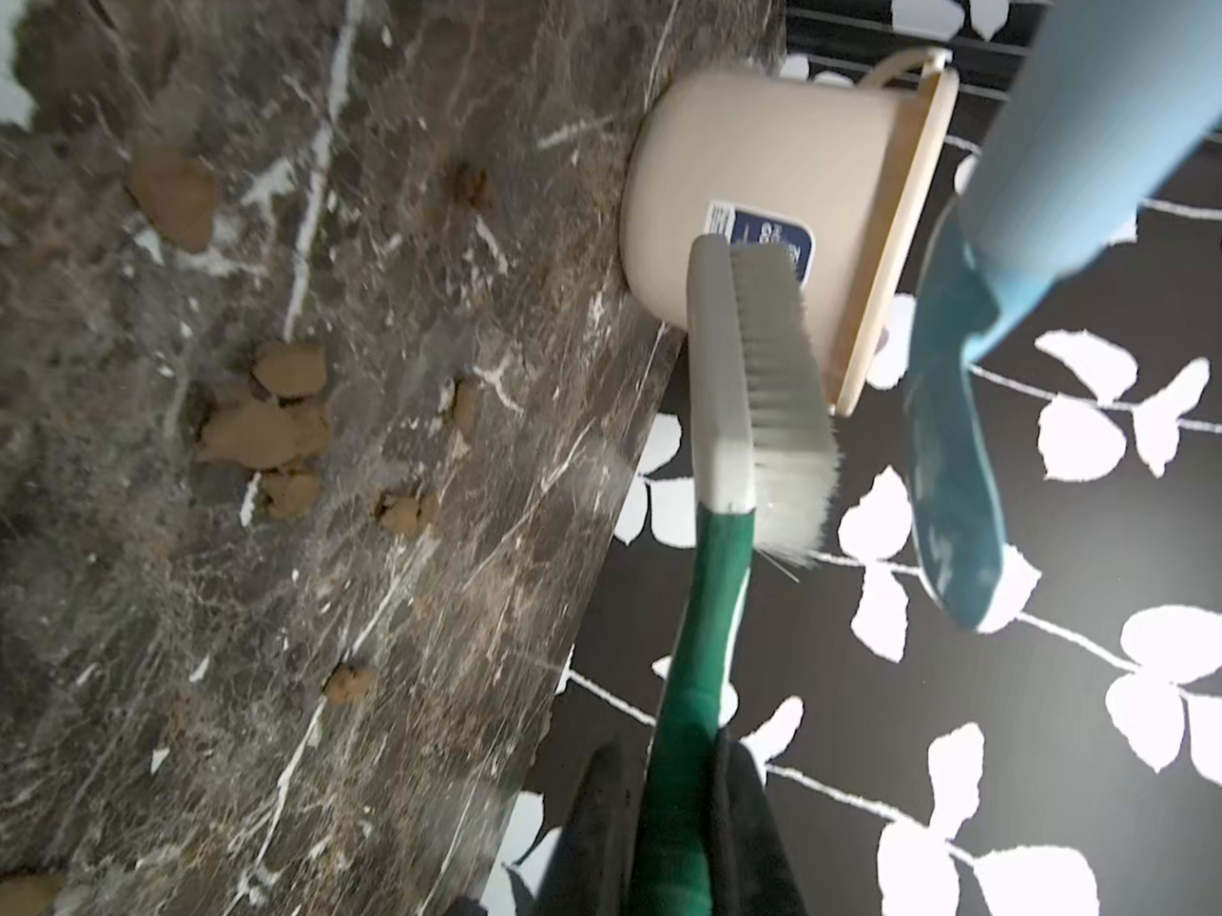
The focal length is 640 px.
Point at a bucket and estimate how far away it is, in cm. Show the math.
Pixel: (766, 158)
Endpoints: (635, 150), (911, 239)
Size in the image = sqrt((911 - 635)^2 + (239 - 150)^2) = 290 px
Actual size: about 17.8 cm
Depth = focal length * actual size / size in the image = 640 * 17.8 / 290 = 39.3 cm
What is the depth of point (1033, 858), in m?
0.56
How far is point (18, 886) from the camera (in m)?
0.18
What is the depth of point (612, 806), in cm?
7.7
